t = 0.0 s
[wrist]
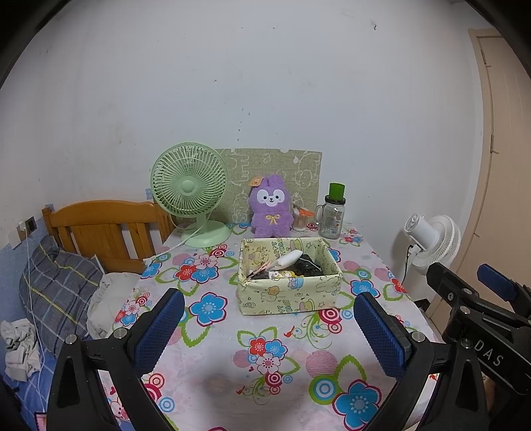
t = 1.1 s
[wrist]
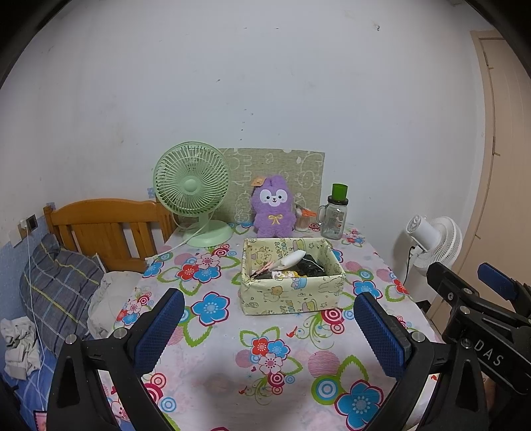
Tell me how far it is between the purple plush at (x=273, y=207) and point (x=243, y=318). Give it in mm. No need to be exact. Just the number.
379

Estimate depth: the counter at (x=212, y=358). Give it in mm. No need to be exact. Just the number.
298

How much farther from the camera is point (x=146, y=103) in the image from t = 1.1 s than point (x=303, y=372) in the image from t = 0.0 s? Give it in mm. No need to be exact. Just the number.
274

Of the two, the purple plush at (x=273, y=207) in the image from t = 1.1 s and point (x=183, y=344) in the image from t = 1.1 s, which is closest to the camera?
point (x=183, y=344) in the image from t = 1.1 s

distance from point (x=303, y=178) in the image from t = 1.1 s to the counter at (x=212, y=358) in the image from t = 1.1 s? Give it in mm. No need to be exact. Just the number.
648

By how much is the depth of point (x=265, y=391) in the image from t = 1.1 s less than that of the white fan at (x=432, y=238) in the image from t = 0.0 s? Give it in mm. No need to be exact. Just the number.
413

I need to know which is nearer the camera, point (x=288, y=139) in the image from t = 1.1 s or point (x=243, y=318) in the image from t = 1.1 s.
point (x=243, y=318) in the image from t = 1.1 s

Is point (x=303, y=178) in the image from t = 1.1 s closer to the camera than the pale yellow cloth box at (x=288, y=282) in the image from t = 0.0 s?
No

